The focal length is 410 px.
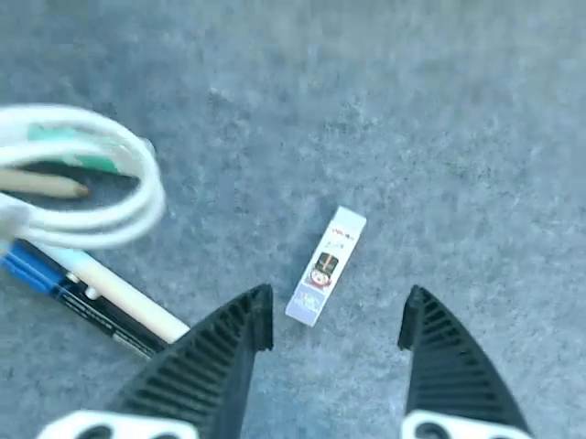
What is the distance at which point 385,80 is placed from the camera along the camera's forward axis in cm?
21.7

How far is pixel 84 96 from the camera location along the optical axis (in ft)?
0.732

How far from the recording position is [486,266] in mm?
209

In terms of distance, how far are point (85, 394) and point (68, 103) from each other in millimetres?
155

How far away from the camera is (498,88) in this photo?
0.702ft

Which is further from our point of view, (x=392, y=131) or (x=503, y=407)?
(x=392, y=131)

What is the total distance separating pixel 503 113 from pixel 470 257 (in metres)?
0.076

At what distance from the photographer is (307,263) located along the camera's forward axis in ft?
0.702

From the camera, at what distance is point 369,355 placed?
0.694 feet

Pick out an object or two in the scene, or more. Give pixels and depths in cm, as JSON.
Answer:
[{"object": "small eraser", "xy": [326, 264], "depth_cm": 19.9}]

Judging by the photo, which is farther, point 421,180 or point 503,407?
point 421,180

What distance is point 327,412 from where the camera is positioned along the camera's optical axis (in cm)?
21.2

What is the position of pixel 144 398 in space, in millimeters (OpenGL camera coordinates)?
(-32, -35, -82)

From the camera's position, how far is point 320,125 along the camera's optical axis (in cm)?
21.7

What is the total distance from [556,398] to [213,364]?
0.193m

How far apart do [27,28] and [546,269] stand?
0.305 metres

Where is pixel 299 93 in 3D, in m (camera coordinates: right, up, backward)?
(-0.002, 0.067, -0.218)
